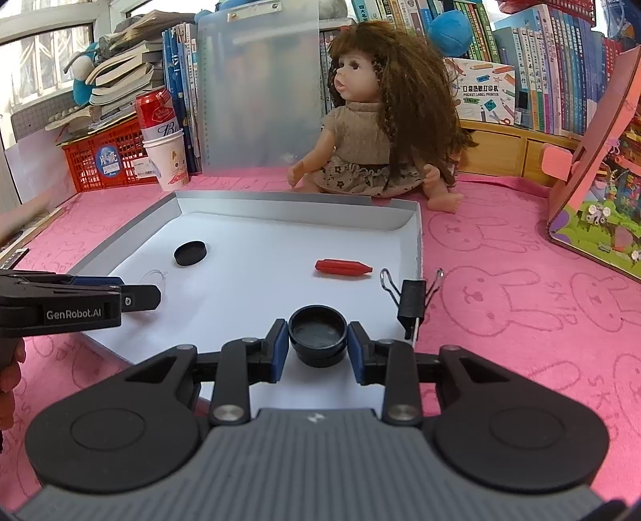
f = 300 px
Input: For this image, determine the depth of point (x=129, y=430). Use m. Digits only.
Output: 0.044
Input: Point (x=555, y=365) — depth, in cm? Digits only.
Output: 14.3
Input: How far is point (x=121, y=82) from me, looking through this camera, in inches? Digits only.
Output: 16.3
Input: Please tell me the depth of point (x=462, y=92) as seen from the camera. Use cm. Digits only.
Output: 35.1
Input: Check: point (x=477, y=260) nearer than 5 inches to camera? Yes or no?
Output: No.
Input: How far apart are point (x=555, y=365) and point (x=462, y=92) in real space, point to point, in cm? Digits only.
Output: 37.8
